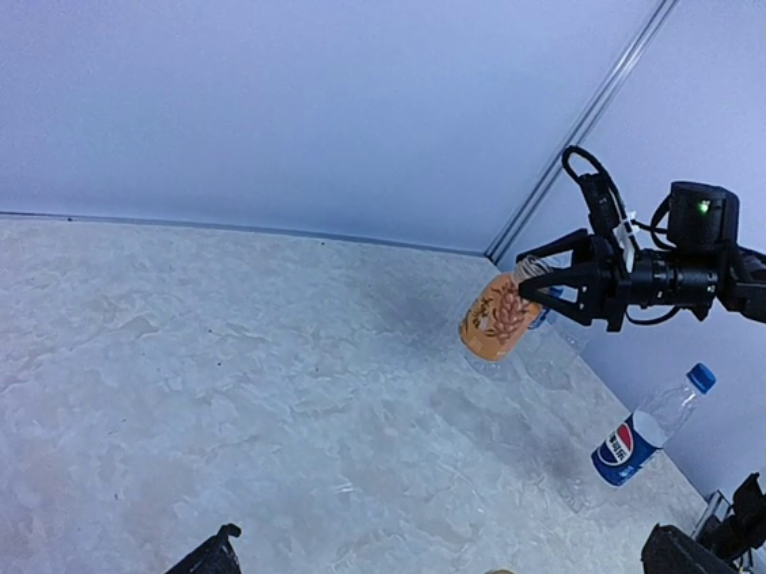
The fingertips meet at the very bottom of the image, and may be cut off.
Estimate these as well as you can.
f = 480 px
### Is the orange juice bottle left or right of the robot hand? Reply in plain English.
Compared with the jaws, the orange juice bottle is off to the right.

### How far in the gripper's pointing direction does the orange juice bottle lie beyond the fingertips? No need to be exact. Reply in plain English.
The along-axis distance from the fingertips to the orange juice bottle works out to 38 cm.

